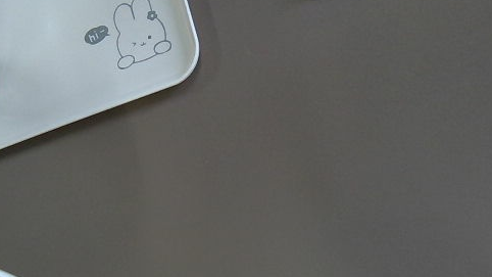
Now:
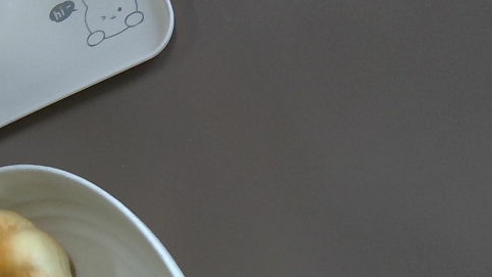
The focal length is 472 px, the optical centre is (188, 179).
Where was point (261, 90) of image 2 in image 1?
[275, 120]
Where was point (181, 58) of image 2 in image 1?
[203, 86]
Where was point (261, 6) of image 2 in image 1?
[279, 44]
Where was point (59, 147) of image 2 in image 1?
[86, 159]
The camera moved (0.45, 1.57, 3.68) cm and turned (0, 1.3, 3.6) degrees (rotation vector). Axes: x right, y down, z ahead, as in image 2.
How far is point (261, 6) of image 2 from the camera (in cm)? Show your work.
In image 1: (279, 44)
Lens distortion: small
Without the rotation = (279, 44) rotated by (0, -1.3, -3.6) degrees = (259, 39)
Disparity in y = 39 − 6 = 33 px
Pixels from centre = 39 − 179 = -140 px
Depth = (focal length × move down − pixels from centre × move ahead) / disparity = (472 × 1.57 − (-140) × 3.68) / 33 = (741.04 − (-515.2)) / 33 = 1256.24 / 33 = 38.1 cm
